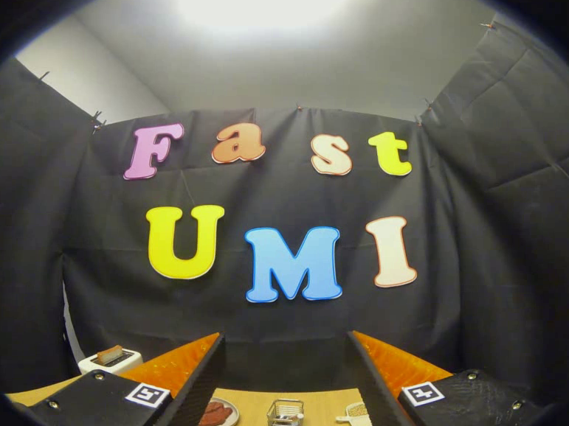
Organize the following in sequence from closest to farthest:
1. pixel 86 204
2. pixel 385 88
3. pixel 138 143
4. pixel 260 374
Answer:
pixel 260 374 → pixel 86 204 → pixel 138 143 → pixel 385 88

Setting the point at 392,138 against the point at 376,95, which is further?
the point at 376,95

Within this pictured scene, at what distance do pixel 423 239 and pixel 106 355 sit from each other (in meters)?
1.087

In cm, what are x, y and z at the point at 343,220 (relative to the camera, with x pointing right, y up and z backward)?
(20.4, -2.5, -81.9)

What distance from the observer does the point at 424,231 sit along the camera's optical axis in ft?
2.595

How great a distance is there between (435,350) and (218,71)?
2428mm

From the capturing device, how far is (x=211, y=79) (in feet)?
5.571

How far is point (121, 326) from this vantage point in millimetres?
620

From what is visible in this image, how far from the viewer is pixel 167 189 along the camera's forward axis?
32.80 inches

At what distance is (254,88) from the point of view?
5.866 feet

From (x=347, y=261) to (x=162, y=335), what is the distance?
689 millimetres

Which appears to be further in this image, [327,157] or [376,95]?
[376,95]

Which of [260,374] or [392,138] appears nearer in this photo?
[260,374]

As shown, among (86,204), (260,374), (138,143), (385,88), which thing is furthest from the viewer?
(385,88)

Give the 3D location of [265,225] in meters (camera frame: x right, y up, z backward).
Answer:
(-0.063, -0.045, -0.793)

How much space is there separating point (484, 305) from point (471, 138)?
0.678 m

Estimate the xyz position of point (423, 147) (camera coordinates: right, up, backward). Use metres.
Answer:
(0.642, 0.374, -0.969)

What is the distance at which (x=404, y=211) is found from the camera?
83.0cm

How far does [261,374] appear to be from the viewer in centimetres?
59.7

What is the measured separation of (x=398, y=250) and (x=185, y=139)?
3.197ft

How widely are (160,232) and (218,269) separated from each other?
0.851ft

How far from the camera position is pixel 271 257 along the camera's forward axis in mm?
750

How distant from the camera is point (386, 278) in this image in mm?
727
